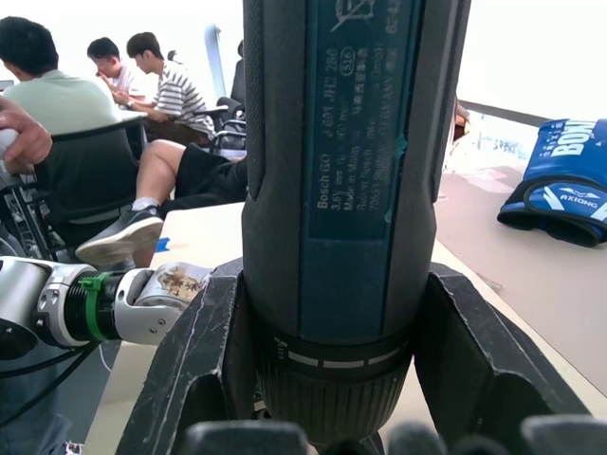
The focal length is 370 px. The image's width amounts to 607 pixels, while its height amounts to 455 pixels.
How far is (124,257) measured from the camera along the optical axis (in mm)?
1163

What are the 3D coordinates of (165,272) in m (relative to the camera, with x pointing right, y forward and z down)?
(-0.109, 0.291, 0.038)

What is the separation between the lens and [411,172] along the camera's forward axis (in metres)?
0.060

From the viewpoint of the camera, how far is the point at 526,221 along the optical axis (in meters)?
0.500

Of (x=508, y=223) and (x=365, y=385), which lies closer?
(x=365, y=385)

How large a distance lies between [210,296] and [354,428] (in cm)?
4.4

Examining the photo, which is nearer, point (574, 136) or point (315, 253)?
point (315, 253)

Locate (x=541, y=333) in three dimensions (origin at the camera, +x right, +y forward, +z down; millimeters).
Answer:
(205, 328, 96)

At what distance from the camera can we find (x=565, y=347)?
0.311 m

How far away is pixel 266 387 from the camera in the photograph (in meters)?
0.086

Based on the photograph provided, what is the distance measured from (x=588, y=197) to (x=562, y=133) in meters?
0.155

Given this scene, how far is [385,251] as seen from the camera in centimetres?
6.3

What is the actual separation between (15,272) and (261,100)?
12.46 inches

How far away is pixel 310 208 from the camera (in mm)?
61

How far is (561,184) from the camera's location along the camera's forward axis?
0.494 m

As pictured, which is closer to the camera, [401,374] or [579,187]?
[401,374]
